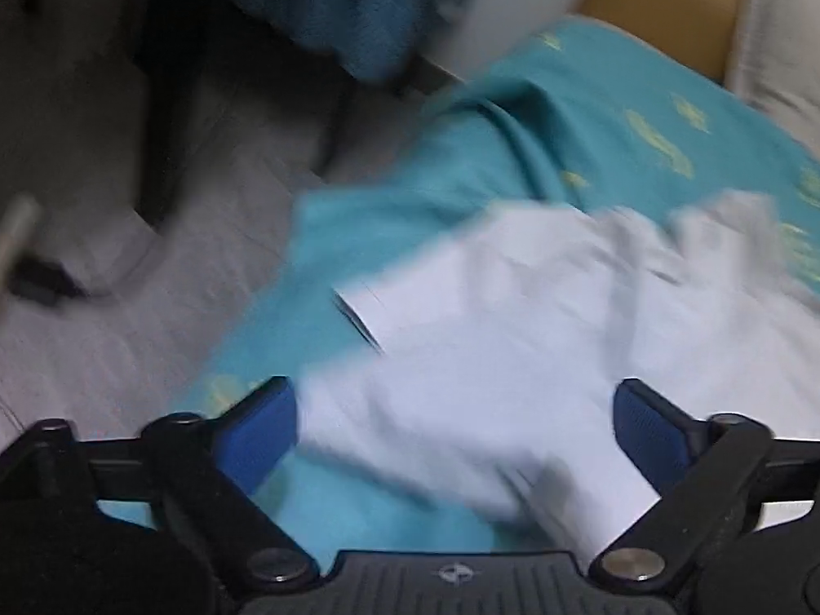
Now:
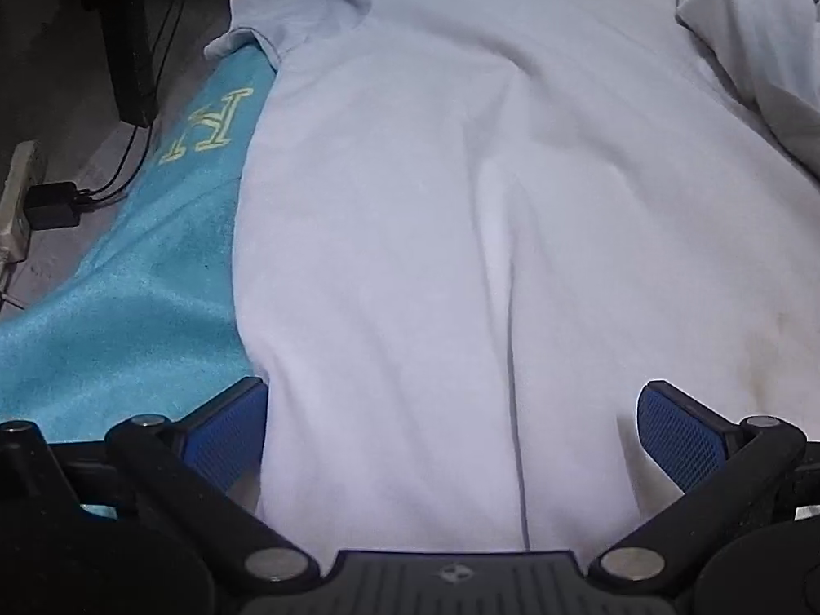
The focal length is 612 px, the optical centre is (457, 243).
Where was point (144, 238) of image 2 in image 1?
out of view
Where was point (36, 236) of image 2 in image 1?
[8, 304]
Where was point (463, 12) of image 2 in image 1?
[552, 374]
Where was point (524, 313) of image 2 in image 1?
out of view
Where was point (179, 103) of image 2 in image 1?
[196, 213]
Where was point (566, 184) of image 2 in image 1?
out of view
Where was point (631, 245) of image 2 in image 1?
out of view
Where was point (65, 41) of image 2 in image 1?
[105, 91]
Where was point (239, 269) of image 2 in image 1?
out of view
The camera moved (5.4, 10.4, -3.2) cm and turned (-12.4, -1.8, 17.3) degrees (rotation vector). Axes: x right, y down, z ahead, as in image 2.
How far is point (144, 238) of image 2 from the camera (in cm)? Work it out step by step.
In image 1: out of view, so can't triangulate
Depth ≈ 19.2 cm
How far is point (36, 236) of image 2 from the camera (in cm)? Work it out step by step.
In image 1: (8, 304)
Lens distortion: too large to triangulate
Depth ≈ 64.1 cm
